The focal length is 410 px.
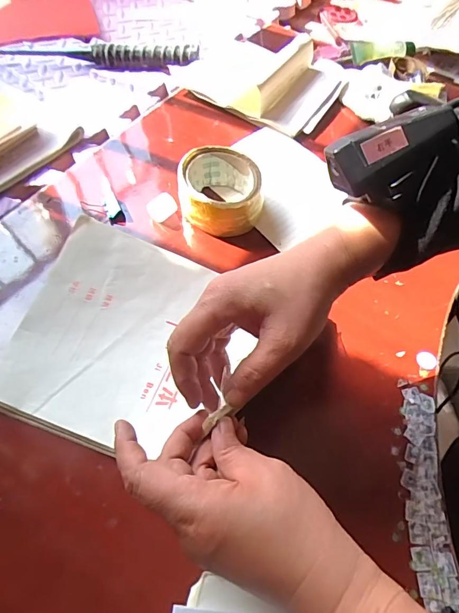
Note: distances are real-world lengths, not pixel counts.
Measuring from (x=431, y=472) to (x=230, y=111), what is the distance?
1.636 ft

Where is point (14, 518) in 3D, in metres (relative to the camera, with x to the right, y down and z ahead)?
(-0.166, 0.163, 0.318)

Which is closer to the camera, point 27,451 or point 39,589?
point 39,589

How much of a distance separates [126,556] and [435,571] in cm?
22.6

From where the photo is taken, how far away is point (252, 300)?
253mm

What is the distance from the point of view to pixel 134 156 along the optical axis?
53.7cm

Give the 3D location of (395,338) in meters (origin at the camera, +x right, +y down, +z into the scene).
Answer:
(0.161, 0.031, 0.403)

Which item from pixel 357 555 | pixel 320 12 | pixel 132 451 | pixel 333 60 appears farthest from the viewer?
pixel 320 12

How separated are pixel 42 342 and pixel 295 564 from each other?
28.8 cm

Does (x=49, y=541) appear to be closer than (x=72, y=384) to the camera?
Yes

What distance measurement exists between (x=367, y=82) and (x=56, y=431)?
2.002 ft

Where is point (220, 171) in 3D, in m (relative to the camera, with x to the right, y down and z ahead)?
(-0.010, -0.161, 0.494)

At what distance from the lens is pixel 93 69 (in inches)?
25.02

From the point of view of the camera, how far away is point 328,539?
0.203 m

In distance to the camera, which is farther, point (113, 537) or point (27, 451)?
point (27, 451)

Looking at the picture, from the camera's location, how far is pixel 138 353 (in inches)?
15.09

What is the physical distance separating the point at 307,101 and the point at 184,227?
27.1 centimetres

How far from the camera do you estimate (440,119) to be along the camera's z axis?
23.1 cm

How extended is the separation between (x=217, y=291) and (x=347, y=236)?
0.089 m

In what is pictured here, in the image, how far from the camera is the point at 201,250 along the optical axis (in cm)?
46.1

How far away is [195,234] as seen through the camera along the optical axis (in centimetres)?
47.4

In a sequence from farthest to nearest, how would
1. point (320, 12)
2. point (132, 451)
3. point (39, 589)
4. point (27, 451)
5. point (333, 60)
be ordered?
point (320, 12)
point (333, 60)
point (27, 451)
point (39, 589)
point (132, 451)

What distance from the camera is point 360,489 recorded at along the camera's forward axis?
0.334 meters
